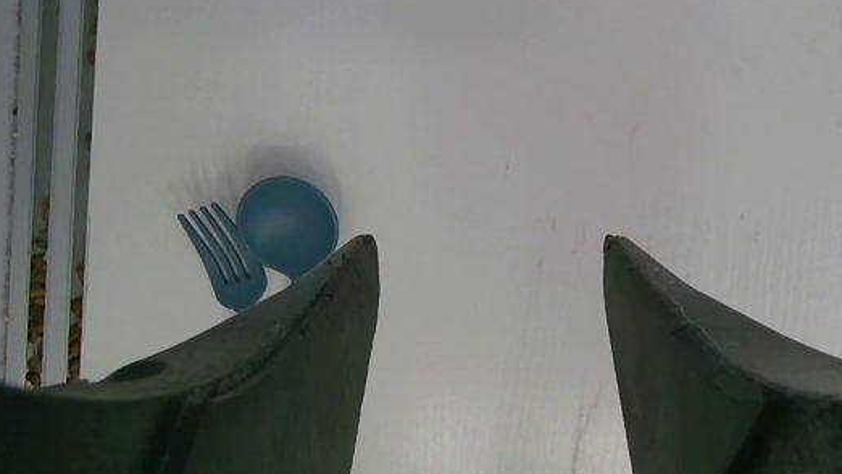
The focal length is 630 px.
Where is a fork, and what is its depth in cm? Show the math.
Pixel: (237, 278)
Endpoints: (204, 265), (245, 245)
Size in pixels = √((245 - 204)² + (265 - 245)²) = 46 px
Physical size ≈ 2.0 cm
Depth = focal length × physical size / size in pixels = 630 × 2.0 / 46 = 27.4 cm
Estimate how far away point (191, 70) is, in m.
0.271
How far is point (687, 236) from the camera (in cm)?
28.0
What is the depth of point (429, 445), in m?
0.282
